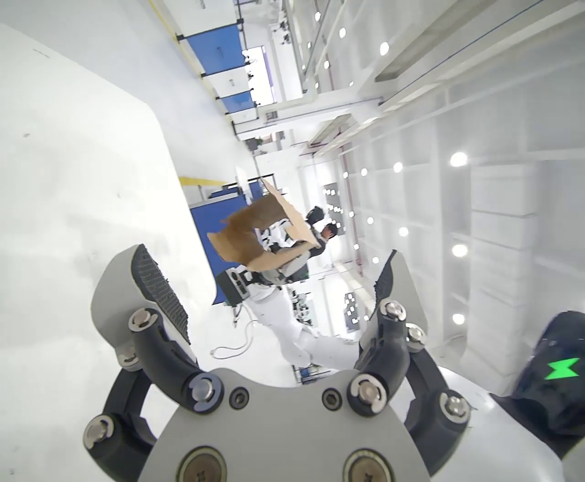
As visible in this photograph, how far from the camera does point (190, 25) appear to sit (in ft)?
10.12

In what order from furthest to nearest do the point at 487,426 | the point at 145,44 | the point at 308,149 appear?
the point at 308,149 → the point at 145,44 → the point at 487,426

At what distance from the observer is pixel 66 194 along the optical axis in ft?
0.92

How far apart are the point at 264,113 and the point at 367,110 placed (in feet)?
7.99

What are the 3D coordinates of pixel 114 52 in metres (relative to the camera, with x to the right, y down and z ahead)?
(-1.403, -1.608, 1.639)

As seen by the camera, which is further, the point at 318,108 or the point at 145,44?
the point at 318,108

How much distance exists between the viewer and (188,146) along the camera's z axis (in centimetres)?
286.6

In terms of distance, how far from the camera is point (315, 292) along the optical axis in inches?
251.39

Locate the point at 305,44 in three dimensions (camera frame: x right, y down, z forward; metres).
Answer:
(0.553, -5.478, 5.638)

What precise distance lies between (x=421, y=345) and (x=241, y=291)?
13.74 inches

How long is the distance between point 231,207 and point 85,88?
0.86 m

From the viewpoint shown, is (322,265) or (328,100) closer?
(328,100)

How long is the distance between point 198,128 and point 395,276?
4.10 metres

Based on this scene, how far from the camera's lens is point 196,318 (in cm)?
56.8

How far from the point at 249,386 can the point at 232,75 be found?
553.4 cm

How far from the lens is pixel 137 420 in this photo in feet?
0.23

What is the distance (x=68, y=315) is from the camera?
9.74 inches

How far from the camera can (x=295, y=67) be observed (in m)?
5.49

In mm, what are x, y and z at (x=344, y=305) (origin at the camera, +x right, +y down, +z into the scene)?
(1743, 1695, 6351)

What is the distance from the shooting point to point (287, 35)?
527.0cm

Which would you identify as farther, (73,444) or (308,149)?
(308,149)

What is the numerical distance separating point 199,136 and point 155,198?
11.405ft

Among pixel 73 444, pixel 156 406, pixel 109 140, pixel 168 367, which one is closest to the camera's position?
pixel 168 367
